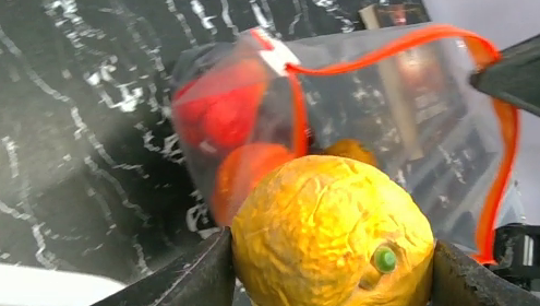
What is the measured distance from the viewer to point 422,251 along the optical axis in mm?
125

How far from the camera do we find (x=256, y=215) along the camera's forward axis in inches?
5.01

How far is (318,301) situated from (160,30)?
362 millimetres

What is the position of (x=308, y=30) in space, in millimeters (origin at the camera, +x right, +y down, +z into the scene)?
(46, -140, 549)

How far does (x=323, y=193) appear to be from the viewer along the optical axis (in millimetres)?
121

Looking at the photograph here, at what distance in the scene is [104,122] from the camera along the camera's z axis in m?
0.38

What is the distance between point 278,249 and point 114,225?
0.916 ft

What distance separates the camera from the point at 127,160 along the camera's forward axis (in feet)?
1.27

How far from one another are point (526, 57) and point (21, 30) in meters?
0.33

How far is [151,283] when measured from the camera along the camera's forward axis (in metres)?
0.10

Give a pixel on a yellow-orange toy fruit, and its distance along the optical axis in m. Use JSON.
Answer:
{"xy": [331, 255], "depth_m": 0.113}

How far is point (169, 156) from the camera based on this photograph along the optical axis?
0.41 m

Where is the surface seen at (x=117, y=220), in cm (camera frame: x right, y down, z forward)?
(-11.3, 5.1, 37.3)

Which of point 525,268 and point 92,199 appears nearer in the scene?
point 92,199

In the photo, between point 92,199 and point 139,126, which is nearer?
point 92,199

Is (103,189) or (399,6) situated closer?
(103,189)

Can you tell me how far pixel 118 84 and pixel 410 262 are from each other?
1.072ft

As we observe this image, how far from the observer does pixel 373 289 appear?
0.12 metres
